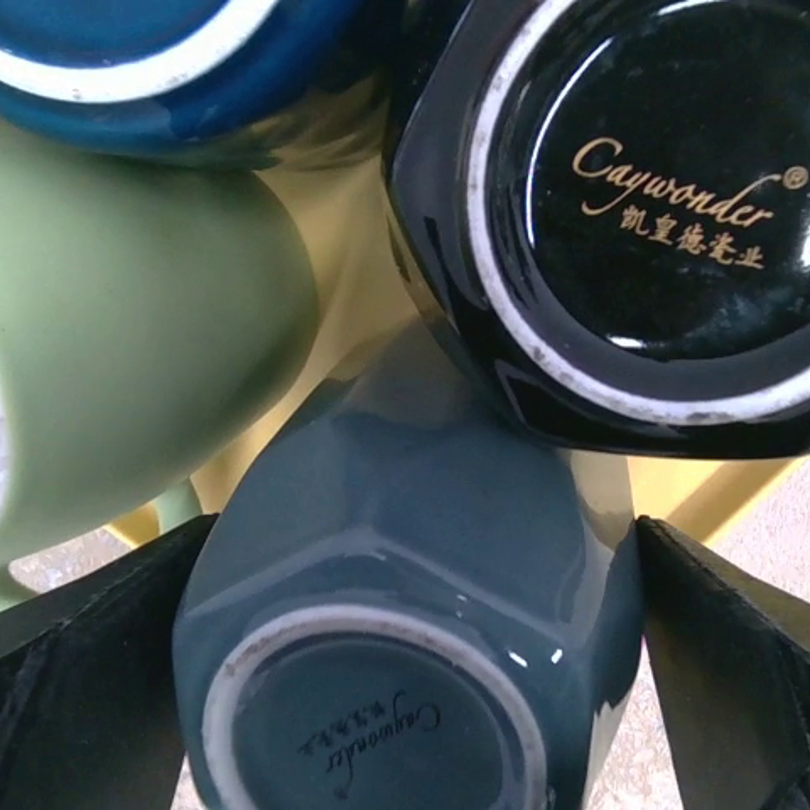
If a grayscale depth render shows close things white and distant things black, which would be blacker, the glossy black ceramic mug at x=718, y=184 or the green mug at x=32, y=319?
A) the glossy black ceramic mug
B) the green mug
B

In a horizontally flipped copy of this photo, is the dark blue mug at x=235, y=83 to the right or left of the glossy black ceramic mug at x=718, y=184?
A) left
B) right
B

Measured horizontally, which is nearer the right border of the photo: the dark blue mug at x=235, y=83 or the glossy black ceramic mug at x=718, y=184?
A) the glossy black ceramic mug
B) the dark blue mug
A

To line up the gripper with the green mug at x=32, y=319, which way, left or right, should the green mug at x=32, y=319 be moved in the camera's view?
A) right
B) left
A

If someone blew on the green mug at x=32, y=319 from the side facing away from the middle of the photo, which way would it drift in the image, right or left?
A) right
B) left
A

